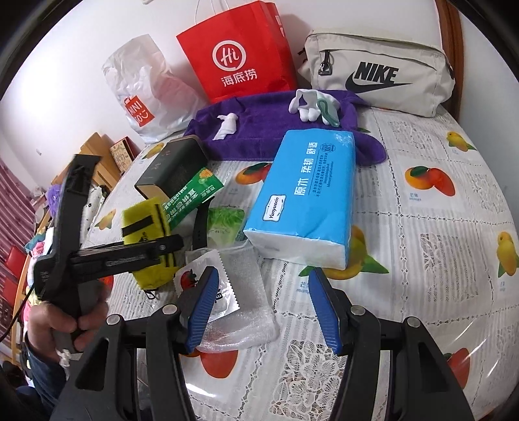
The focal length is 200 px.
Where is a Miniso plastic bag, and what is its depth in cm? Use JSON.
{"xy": [143, 94], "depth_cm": 36.1}
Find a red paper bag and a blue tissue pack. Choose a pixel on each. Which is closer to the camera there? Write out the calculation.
Red paper bag: at (240, 55), depth ~ 33.5 cm
Blue tissue pack: at (308, 198), depth ~ 16.5 cm
Depths: 16.5 < 33.5
Closer to the camera: blue tissue pack
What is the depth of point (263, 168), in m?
0.298
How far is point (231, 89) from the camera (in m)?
0.425
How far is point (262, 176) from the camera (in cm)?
28.8
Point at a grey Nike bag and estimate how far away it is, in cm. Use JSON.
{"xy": [380, 74], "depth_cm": 26.4}
